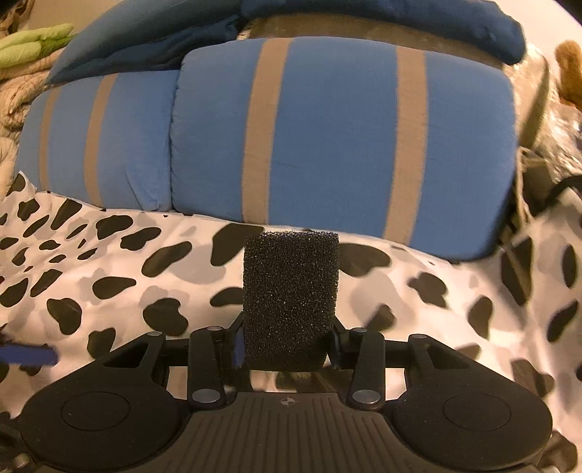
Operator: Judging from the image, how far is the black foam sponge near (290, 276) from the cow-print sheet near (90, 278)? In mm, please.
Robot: approximately 381 mm
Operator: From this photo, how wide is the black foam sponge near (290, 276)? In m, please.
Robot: approximately 0.036 m
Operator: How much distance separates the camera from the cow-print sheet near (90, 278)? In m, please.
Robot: approximately 0.334 m
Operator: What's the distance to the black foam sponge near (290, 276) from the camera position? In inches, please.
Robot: approximately 4.1 in
